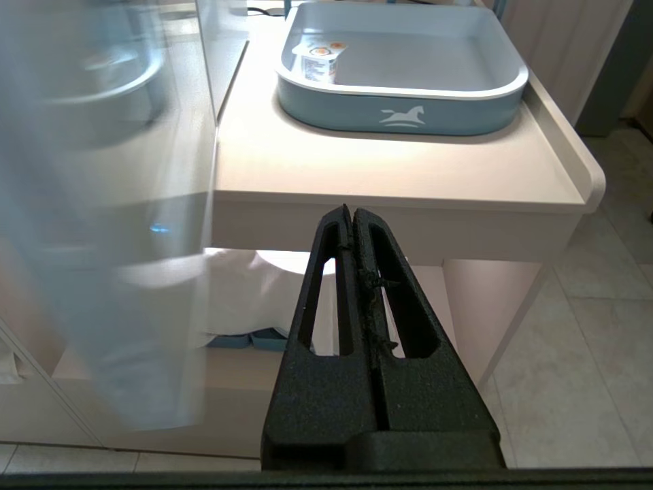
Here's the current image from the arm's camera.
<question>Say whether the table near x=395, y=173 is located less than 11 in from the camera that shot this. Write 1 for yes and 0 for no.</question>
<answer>0</answer>
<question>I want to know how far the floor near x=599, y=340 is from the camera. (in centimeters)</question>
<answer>about 140.9 cm</answer>
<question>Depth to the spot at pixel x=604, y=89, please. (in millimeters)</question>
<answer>about 2100 mm</answer>
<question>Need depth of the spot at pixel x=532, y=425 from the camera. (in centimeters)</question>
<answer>about 123.6 cm</answer>
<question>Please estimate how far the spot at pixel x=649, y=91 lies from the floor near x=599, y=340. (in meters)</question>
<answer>about 1.516 m</answer>
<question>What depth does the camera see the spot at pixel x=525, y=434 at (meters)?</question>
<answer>about 1.219 m</answer>
